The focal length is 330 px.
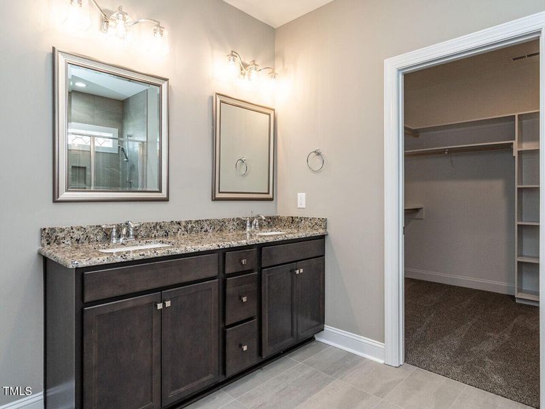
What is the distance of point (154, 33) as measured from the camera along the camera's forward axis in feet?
6.98

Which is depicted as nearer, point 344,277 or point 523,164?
point 344,277

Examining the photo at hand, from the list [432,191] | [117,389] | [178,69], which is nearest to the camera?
[117,389]

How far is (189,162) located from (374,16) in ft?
5.60

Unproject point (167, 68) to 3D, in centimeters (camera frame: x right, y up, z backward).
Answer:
(-72, 93, -227)

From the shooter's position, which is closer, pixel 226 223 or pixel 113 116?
pixel 113 116

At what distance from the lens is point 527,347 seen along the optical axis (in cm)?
253

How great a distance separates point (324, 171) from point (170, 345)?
171cm

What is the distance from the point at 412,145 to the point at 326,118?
251cm

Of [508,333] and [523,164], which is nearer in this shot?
[508,333]

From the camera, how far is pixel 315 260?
2.60 metres

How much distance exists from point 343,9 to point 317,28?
26cm

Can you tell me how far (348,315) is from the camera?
8.41ft

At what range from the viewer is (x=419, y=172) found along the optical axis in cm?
462

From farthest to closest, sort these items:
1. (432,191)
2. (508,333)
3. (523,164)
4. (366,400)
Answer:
(432,191)
(523,164)
(508,333)
(366,400)

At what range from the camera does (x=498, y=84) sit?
3891 millimetres

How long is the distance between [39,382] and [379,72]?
282 centimetres

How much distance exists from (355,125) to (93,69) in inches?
70.0

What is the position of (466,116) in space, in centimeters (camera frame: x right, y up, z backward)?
(242, 110, -415)

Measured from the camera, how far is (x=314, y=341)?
271cm

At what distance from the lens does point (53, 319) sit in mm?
1656

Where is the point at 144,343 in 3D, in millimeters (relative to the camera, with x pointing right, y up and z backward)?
(-613, -669, -1596)

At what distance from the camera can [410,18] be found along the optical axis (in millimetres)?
2230
